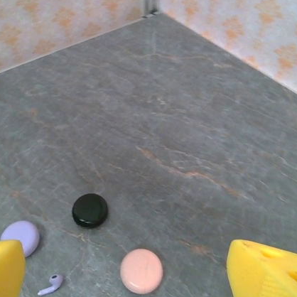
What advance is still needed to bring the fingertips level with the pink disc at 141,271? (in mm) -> ~154 millimetres
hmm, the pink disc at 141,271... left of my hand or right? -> right
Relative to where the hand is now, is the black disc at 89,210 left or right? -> left
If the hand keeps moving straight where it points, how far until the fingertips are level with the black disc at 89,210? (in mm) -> ~227 millimetres
